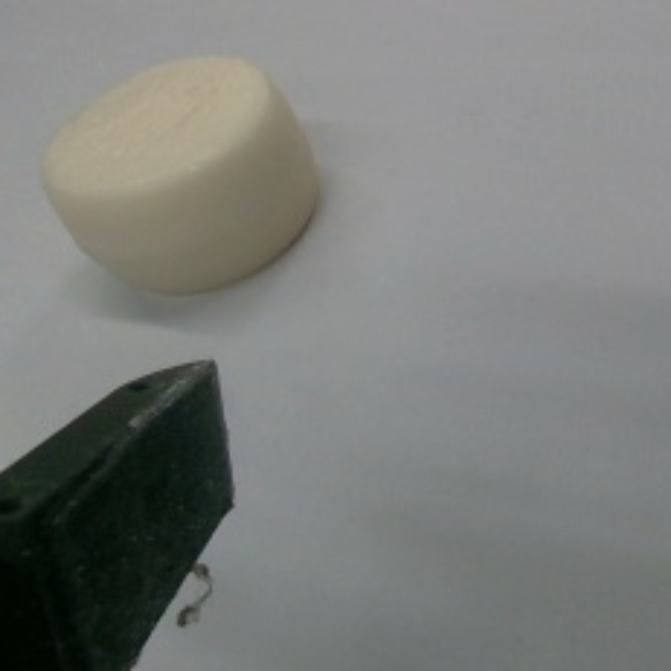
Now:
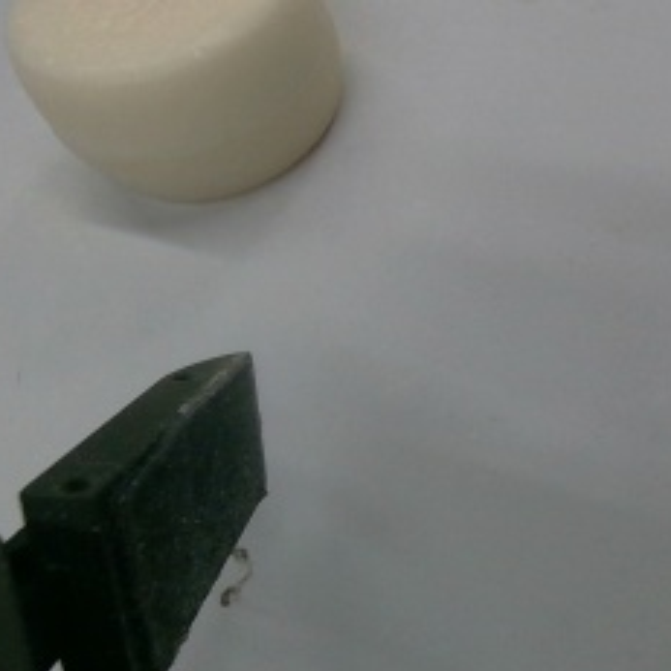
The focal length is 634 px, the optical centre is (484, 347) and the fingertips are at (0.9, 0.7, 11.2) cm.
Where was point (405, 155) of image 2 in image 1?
[371, 242]
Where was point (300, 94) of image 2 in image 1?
[278, 196]
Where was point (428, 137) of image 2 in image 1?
[391, 227]
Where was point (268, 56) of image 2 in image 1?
[250, 167]
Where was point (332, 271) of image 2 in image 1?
[308, 339]
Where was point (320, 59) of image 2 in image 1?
[296, 167]
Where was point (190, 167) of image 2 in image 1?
[186, 261]
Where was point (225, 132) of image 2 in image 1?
[215, 230]
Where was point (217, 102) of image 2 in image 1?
[208, 205]
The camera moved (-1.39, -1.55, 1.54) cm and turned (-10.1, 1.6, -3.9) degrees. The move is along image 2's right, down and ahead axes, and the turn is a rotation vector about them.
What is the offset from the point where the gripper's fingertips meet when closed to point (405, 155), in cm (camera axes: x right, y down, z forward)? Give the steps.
In image 1: (371, 242)
Lens distortion: small
Corrected for the turn = (371, 242) rotated by (10.1, -1.6, 3.9) degrees = (358, 113)
Disparity in x = 358 - 405 = -47 px
Pixels from centre = 358 - 484 = -126 px
Depth = (focal length × move right - pixels from centre × move ahead) / disparity = (634 × (-1.39) - (-126) × 1.54) / (-47) = (-881.26 - (-194.04)) / (-47) = -687.22 / (-47) = 14.6 cm
Right of the camera = (x - centre x) × depth / focal length = (405 - 484) × 14.6 / 634 = -1.8 cm
Down from the camera = (y - centre y) × depth / focal length = (155 - 347) × 14.6 / 634 = -4.4 cm
Offset = (right, down, depth) - fingertips = (-1.8, -4.4, 14.6) - (0.9, 0.7, 11.2) = (-2.7, -5.1, 3.4) cm
Between the fingers? no
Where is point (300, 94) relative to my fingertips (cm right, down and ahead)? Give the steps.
In image 1: (278, 196)
Lens distortion: small
Corrected for the turn = (278, 196) rotated by (10.1, -1.6, 3.9) degrees = (260, 54)
Disparity in x = 260 - 300 = -40 px
Pixels from centre = 260 - 484 = -224 px
Depth = (focal length × move right - pixels from centre × move ahead) / disparity = (634 × (-1.39) - (-224) × 1.54) / (-40) = (-881.26 - (-344.96)) / (-40) = -536.3 / (-40) = 13.4 cm
Right of the camera = (x - centre x) × depth / focal length = (300 - 484) × 13.4 / 634 = -3.9 cm
Down from the camera = (y - centre y) × depth / focal length = (94 - 347) × 13.4 / 634 = -5.3 cm
Offset = (right, down, depth) - fingertips = (-3.9, -5.3, 13.4) - (0.9, 0.7, 11.2) = (-4.8, -6.0, 2.2) cm
Between the fingers? no
